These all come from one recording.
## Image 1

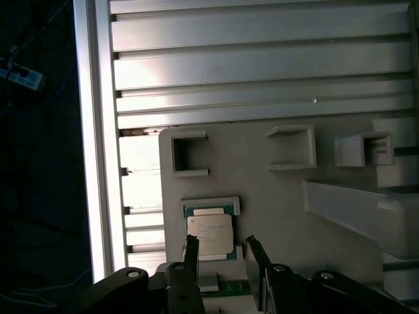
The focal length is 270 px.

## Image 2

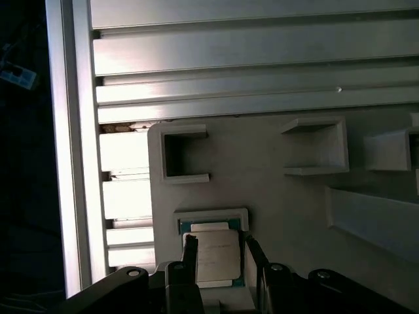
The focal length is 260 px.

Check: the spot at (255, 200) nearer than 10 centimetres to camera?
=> No.
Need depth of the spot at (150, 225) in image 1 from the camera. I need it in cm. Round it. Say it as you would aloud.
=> Twenty-seven centimetres.
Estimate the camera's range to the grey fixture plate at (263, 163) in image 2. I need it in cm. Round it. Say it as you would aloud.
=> Twenty-one centimetres.
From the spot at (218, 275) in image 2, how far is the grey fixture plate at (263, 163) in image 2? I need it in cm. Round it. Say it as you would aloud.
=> Nine centimetres.
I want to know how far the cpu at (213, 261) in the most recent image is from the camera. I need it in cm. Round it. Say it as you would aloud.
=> Nineteen centimetres.
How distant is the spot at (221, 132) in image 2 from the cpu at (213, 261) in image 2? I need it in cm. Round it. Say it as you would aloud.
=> Ten centimetres.
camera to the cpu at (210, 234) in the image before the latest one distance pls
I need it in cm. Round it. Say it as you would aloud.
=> Twenty-five centimetres.
